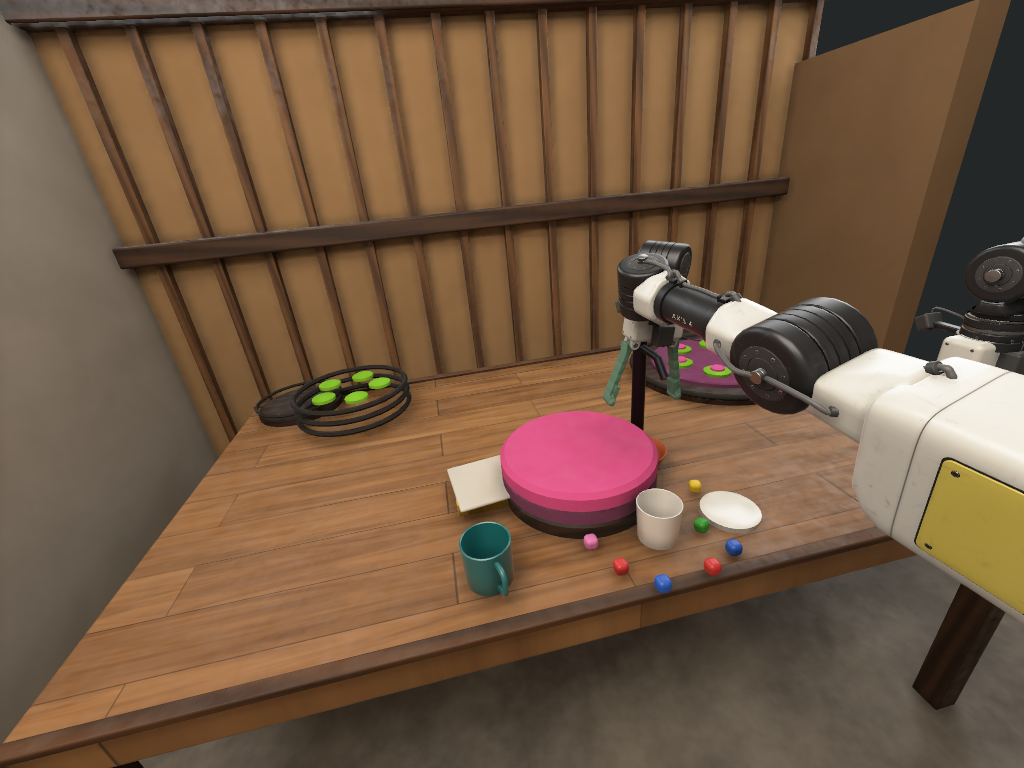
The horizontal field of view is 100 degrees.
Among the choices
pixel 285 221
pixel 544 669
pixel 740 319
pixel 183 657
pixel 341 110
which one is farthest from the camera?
pixel 285 221

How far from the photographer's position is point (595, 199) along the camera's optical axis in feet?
6.392

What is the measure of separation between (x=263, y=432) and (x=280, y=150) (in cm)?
111.3

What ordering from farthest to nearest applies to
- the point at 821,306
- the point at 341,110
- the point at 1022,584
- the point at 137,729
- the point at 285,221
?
the point at 285,221 > the point at 341,110 > the point at 137,729 > the point at 821,306 > the point at 1022,584

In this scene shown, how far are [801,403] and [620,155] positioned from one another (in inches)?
74.17

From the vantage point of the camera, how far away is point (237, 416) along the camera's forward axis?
208.7 centimetres

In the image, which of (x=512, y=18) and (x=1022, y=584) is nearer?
(x=1022, y=584)

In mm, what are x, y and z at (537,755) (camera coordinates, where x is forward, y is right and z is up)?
(1255, 74, -1081)

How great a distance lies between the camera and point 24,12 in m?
1.363

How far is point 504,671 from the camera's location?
1.481 meters

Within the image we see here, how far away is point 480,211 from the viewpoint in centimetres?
187.1

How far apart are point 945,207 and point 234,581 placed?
2.521m

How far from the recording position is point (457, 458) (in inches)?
49.68

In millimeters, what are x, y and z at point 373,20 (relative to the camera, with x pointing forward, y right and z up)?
(1611, -517, 1358)

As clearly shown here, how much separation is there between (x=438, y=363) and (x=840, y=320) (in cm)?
184.9

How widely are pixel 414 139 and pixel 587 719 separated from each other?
7.184ft

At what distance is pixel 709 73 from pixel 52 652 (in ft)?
10.137

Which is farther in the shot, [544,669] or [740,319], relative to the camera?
[544,669]

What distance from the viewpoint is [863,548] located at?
0.869 meters

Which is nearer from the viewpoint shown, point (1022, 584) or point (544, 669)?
point (1022, 584)

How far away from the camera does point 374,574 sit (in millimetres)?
898

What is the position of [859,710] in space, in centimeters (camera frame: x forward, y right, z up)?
(128.4, 103.4, -97.2)

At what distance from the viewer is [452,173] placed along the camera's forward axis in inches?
71.96
